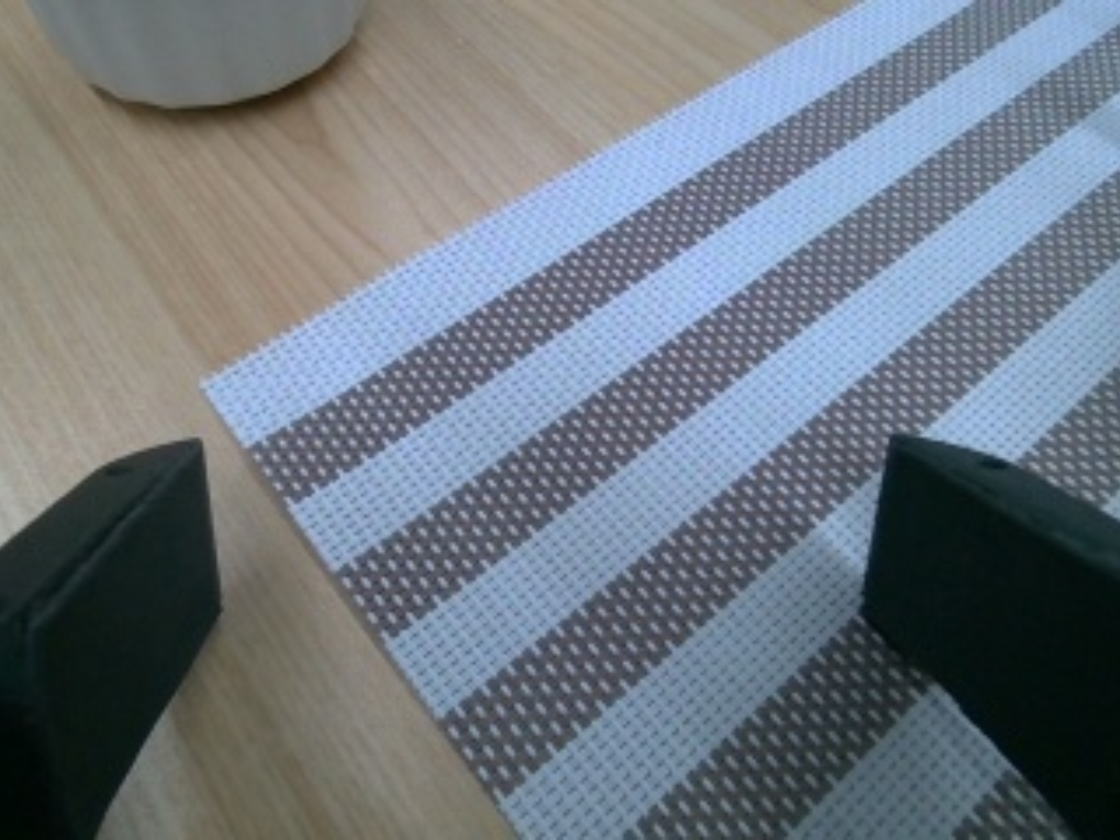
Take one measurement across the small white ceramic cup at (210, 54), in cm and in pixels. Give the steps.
Real size ≈ 4.7 cm
Edge pixels: (64, 54), (334, 54)
Size in the image = 334 - 64 = 270 px
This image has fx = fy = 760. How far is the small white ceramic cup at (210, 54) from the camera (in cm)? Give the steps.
Distance = focal length * real size / size in the image = 760 * 4.7 / 270 = 13.2 cm
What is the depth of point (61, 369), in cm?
11.5
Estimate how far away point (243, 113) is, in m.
0.142
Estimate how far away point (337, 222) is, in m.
0.129
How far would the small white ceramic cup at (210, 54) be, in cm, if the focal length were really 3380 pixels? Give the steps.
Distance = focal length * real size / size in the image = 3380 * 4.7 / 270 = 58.8 cm
